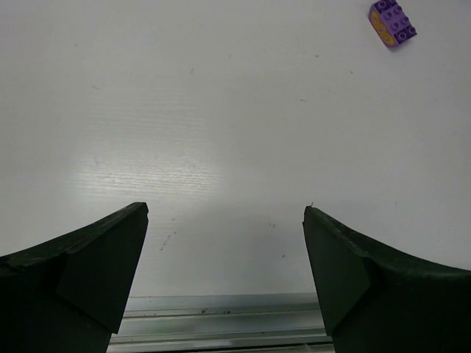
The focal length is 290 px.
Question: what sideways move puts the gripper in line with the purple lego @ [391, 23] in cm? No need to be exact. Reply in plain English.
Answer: 20 centimeters right, more or less.

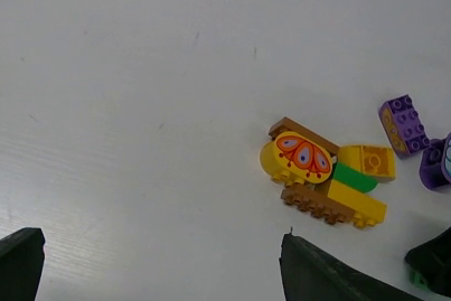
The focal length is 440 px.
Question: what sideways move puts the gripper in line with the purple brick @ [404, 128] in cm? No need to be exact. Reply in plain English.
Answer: 24 centimeters right, more or less.

